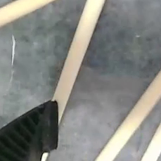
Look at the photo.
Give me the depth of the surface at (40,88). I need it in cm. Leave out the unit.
12

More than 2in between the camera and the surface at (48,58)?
yes

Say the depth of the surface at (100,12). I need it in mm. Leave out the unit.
105

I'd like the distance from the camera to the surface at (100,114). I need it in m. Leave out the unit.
0.12

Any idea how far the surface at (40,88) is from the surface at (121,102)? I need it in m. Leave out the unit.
0.03

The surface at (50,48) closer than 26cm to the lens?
yes

